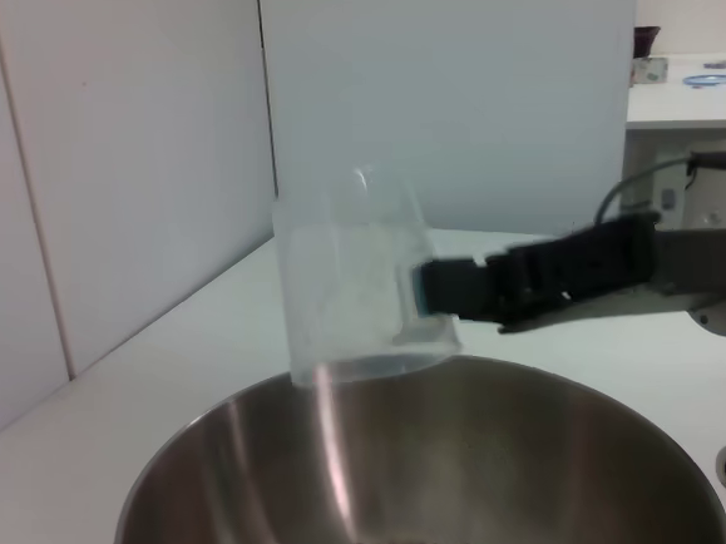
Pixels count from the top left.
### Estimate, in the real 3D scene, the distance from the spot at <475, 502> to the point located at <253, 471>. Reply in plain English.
Around 11.3 centimetres, point to point.

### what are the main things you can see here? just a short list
clear plastic cup, shiny metal pot, black robot gripper, white panels, white table

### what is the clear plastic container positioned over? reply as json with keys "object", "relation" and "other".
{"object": "clear plastic container", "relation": "above", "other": "metal pot"}

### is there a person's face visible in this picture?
no, there's no face in view.

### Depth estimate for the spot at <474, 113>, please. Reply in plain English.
84.3 centimetres.

